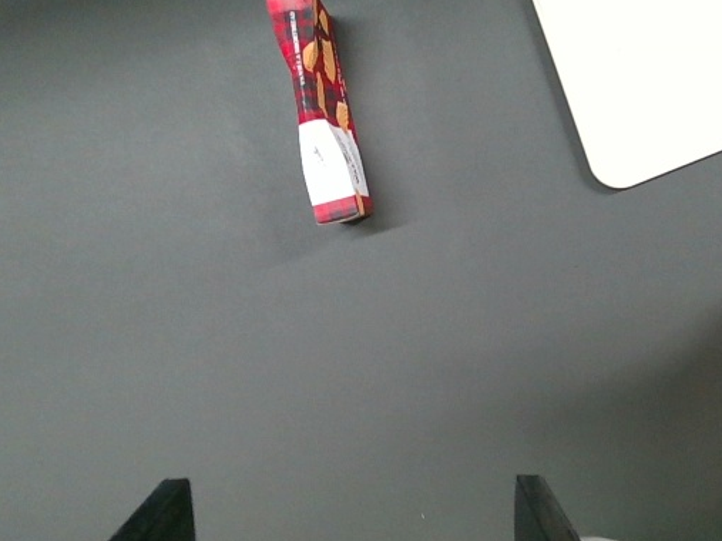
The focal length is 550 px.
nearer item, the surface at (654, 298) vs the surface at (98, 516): the surface at (654, 298)
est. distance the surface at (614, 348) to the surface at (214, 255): 46.6 centimeters
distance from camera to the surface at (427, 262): 61.6 centimeters
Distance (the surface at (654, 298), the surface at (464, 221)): 22.8 centimeters
